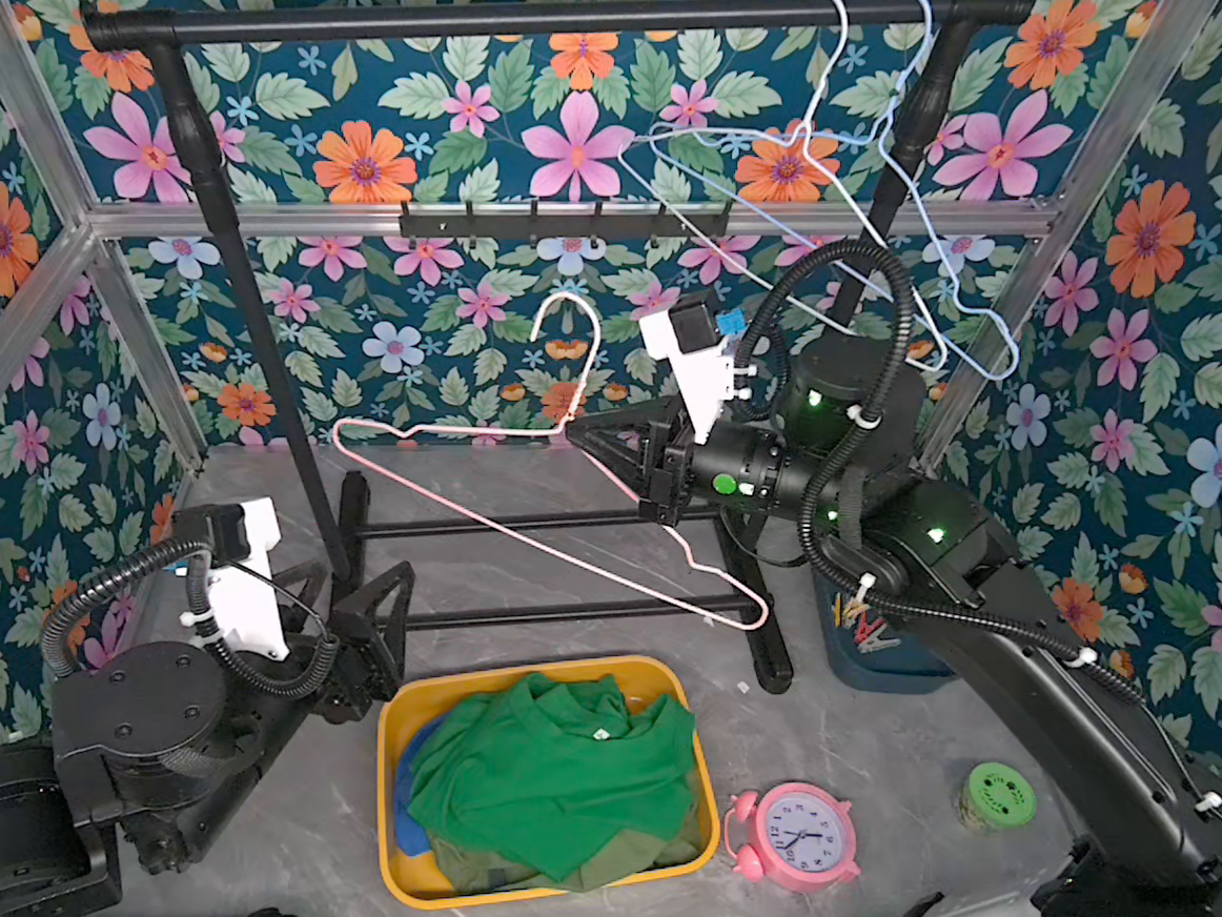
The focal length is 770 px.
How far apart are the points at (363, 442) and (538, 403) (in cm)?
29.6
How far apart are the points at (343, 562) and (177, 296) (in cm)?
43.4
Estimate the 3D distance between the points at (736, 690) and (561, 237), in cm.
61.8
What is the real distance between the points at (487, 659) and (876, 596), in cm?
61.0
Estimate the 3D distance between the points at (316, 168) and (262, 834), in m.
0.771
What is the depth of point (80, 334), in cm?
98.3
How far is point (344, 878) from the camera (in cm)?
83.3
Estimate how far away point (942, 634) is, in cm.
44.7
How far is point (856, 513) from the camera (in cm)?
46.5
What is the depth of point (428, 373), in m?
1.154
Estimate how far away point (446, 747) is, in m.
0.820
